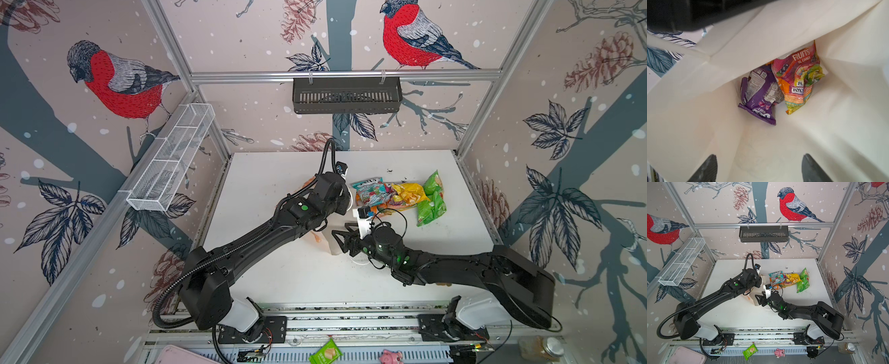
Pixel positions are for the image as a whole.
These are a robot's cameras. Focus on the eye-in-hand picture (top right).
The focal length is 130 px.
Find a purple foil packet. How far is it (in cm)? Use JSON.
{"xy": [759, 96], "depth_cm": 27.5}
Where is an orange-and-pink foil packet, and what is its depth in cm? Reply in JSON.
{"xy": [797, 78], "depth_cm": 25.0}
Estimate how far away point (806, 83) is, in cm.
25.7
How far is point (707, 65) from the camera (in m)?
0.093
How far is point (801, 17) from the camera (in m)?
0.086
